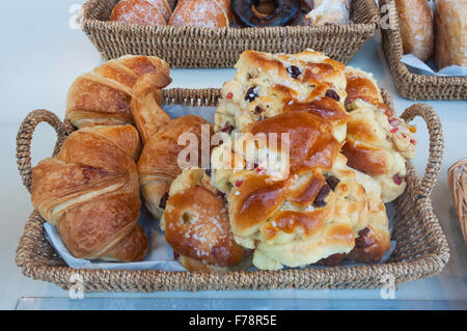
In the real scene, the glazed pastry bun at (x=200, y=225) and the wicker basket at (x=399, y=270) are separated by 193mm, point to point.
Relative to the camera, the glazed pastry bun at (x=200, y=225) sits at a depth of 555mm.
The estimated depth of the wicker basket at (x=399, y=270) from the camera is 520mm.
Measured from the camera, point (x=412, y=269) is 520mm away.
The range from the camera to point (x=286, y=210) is 501mm.
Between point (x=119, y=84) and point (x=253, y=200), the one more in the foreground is point (x=253, y=200).
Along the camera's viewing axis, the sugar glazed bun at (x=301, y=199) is 497mm out.
